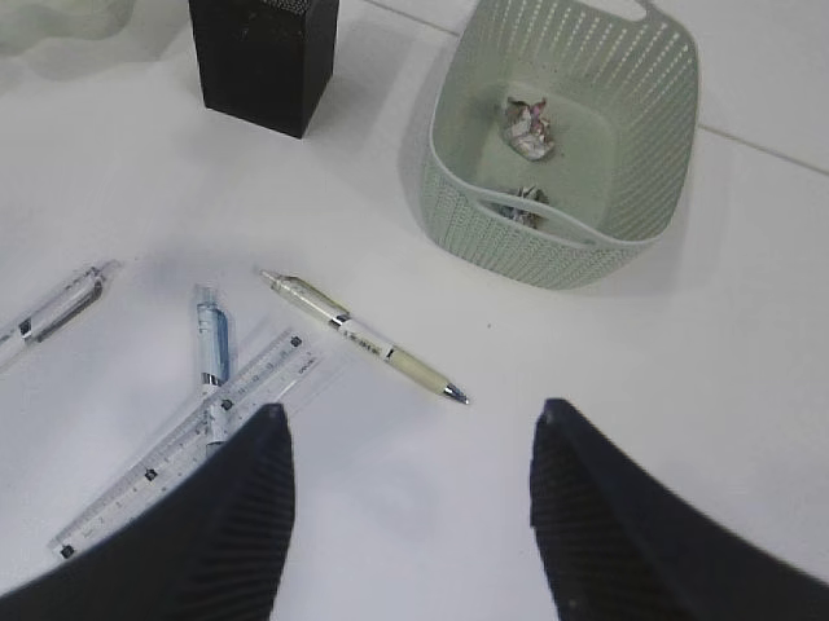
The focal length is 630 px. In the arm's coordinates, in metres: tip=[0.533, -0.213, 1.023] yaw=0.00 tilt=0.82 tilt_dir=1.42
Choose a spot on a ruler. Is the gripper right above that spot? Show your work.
Ruler: at (286, 361)
Going straight down, the gripper lands at: (329, 499)
Error right in the image ~ -0.027 m
Error up in the image ~ 0.077 m
Image right, in the arm's axes = (cos(yaw), sin(yaw)) = (cos(0.00), sin(0.00)) = (1.000, 0.000)
Image up, in the arm's axes = (-sin(yaw), cos(yaw)) = (0.000, 1.000)
Move = error right * image right + error up * image up = -0.027 * (1.000, 0.000) + 0.077 * (0.000, 1.000) = (-0.027, 0.077) m
New position = tip + move = (0.533, -0.213) + (-0.027, 0.077) = (0.506, -0.136) m
Distance to move = sqrt((-0.027)**2 + 0.077**2) = 0.082 m
Lined up (within 0.02 m)? 0.082 >= 0.02, so no
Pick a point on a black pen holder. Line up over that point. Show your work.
Black pen holder: at (263, 51)
Going straight down, the gripper lands at: (329, 499)
Error right in the image ~ -0.051 m
Error up in the image ~ 0.257 m
Image right, in the arm's axes = (cos(yaw), sin(yaw)) = (cos(0.00), sin(0.00)) = (1.000, 0.000)
Image up, in the arm's axes = (-sin(yaw), cos(yaw)) = (0.000, 1.000)
Move = error right * image right + error up * image up = -0.051 * (1.000, 0.000) + 0.257 * (0.000, 1.000) = (-0.051, 0.257) m
New position = tip + move = (0.533, -0.213) + (-0.051, 0.257) = (0.482, 0.044) m
Distance to move = sqrt((-0.051)**2 + 0.257**2) = 0.262 m
Already lined up (within 0.02 m)? 0.262 >= 0.02, so no
